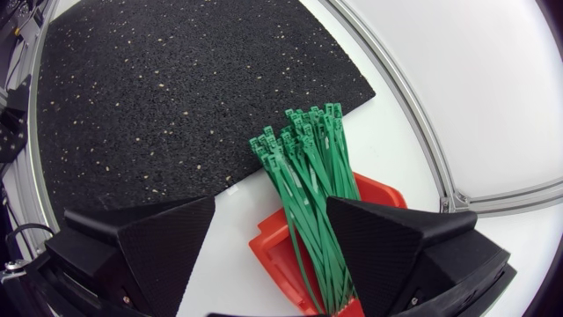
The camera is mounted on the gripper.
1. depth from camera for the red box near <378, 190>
7.3 in
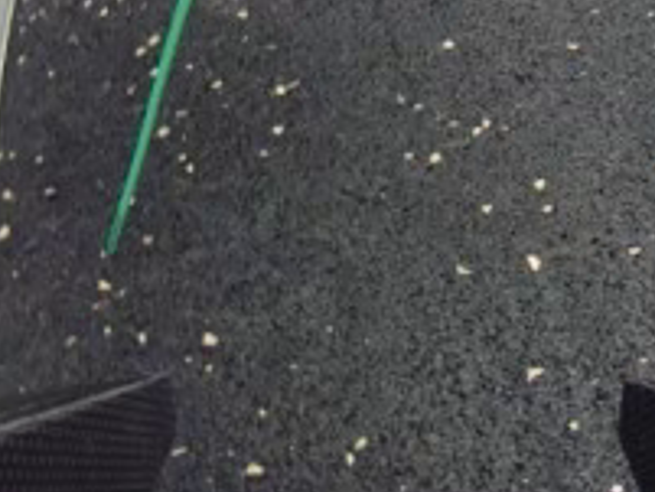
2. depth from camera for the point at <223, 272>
11.5 in
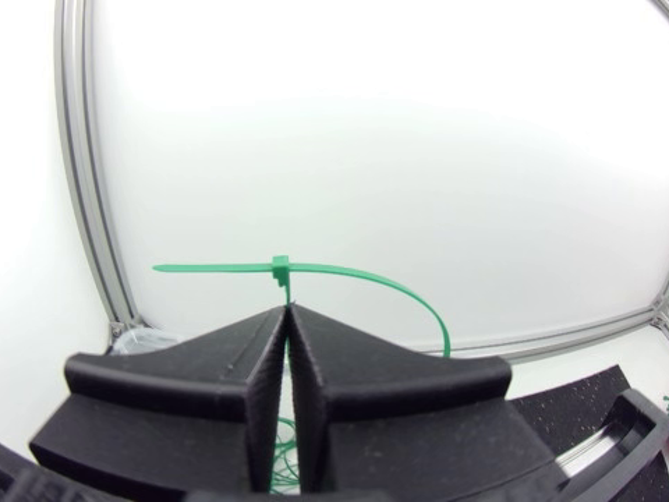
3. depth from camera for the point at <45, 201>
10.5 in
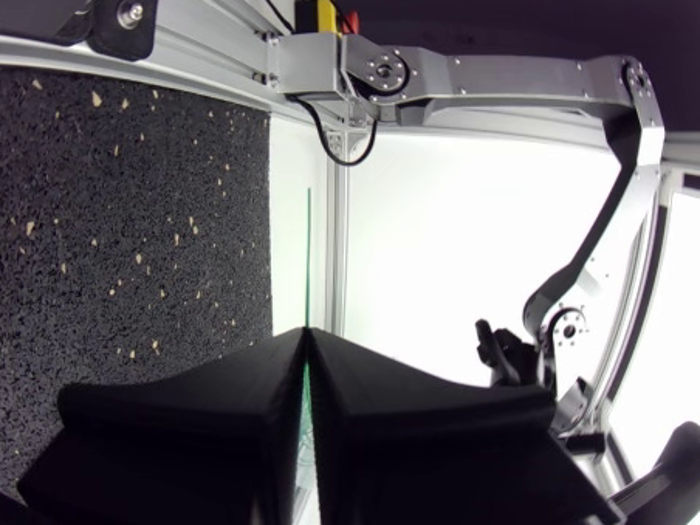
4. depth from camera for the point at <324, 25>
16.6 in
